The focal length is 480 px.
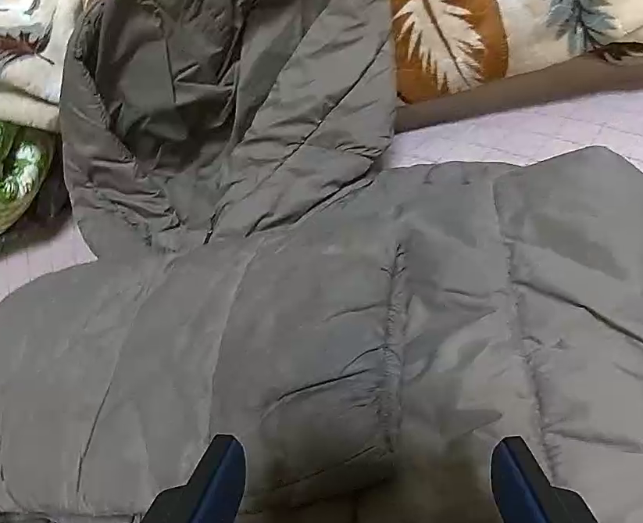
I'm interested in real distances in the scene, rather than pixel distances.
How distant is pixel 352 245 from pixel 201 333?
7.7 centimetres

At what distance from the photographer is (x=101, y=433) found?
0.639 feet

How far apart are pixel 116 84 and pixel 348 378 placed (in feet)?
0.975

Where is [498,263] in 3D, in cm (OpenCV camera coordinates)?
(7.3, 0.0, 19.2)

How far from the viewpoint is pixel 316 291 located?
18.9 cm

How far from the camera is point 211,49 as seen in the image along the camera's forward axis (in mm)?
340

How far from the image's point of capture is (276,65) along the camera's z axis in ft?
1.170

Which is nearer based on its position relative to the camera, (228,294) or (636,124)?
(228,294)

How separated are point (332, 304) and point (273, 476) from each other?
0.068 meters

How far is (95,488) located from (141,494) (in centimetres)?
2.7

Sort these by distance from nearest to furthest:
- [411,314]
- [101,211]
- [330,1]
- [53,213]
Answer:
1. [411,314]
2. [330,1]
3. [101,211]
4. [53,213]

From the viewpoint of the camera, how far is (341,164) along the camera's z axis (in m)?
0.317

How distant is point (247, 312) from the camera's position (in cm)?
20.0

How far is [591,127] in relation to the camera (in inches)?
12.81

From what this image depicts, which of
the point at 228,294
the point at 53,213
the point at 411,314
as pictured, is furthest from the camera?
the point at 53,213

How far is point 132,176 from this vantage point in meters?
0.351

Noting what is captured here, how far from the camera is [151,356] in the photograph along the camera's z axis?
21.4cm

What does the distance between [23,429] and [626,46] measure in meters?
0.500

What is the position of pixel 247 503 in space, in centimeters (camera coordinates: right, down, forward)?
(-2.9, 8.8, 16.2)

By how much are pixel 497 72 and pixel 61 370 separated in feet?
1.201

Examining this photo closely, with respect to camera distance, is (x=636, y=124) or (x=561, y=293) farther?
(x=636, y=124)

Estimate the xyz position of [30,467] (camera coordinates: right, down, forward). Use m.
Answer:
(-0.149, 0.096, 0.192)

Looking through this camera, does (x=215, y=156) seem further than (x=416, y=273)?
Yes
